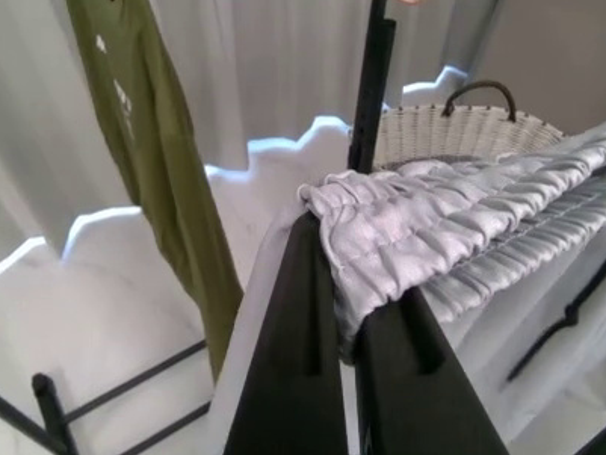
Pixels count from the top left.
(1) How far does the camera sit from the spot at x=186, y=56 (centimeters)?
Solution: Close to 119.8cm.
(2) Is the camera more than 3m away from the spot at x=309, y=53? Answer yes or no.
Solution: no
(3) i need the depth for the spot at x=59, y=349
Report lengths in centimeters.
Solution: It's 114.5cm away.
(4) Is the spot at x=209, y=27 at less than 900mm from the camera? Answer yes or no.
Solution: no
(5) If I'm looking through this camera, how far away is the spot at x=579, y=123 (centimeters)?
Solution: I'd estimate 146.6cm.
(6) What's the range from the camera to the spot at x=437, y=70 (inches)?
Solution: About 71.1in.
